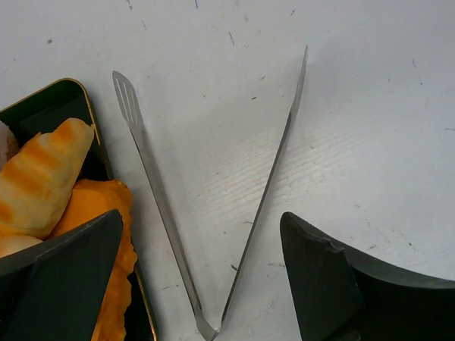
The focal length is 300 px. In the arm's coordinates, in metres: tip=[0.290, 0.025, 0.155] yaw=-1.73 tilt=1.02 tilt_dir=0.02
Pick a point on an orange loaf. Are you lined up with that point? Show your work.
Orange loaf: at (26, 197)
Spot straight below the gripper: (246, 219)
Error right in the picture ≈ -0.161 m
Error up in the picture ≈ 0.016 m
Picture right, in the arm's axes = (cos(yaw), sin(yaw)) = (cos(-1.73), sin(-1.73)) = (-0.159, -0.987)
Picture up, in the arm's axes = (-sin(yaw), cos(yaw)) = (0.987, -0.159)
Move = error right · picture right + error up · picture up = -0.161 · (-0.159, -0.987) + 0.016 · (0.987, -0.159) = (0.041, 0.156) m
New position = tip + move = (0.290, 0.025) + (0.041, 0.156) = (0.331, 0.181) m
Length of the move = √(0.041² + 0.156²) = 0.161 m
Lined up (within 0.02 m)? 0.161 ≥ 0.02, so no
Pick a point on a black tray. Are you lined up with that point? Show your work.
Black tray: at (42, 110)
Spot straight below the gripper: (246, 219)
Error right in the picture ≈ -0.243 m
Error up in the picture ≈ 0.127 m
Picture right, in the arm's axes = (cos(yaw), sin(yaw)) = (cos(-1.73), sin(-1.73)) = (-0.159, -0.987)
Picture up, in the arm's axes = (-sin(yaw), cos(yaw)) = (0.987, -0.159)
Move = error right · picture right + error up · picture up = -0.243 · (-0.159, -0.987) + 0.127 · (0.987, -0.159) = (0.164, 0.220) m
New position = tip + move = (0.290, 0.025) + (0.164, 0.220) = (0.454, 0.245) m
Length of the move = √(0.164² + 0.220²) = 0.274 m
Lined up (within 0.02 m)? 0.274 ≥ 0.02, so no
